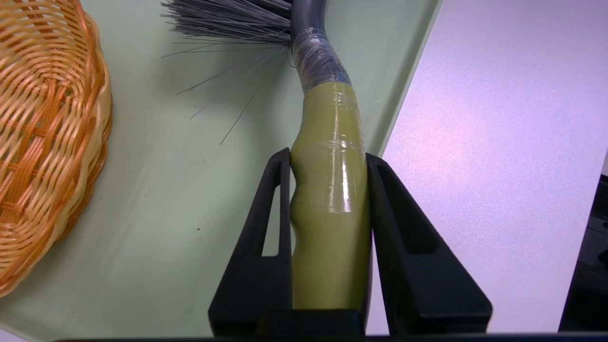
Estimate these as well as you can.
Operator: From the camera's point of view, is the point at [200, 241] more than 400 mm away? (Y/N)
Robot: N
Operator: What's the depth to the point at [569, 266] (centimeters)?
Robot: ~19.1 cm
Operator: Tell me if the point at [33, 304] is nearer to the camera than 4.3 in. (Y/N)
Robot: N
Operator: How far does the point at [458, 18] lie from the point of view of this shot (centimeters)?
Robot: ~21.7 cm
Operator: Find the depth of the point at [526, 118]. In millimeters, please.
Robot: ~206 mm
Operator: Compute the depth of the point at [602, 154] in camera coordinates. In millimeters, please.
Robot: ~203 mm
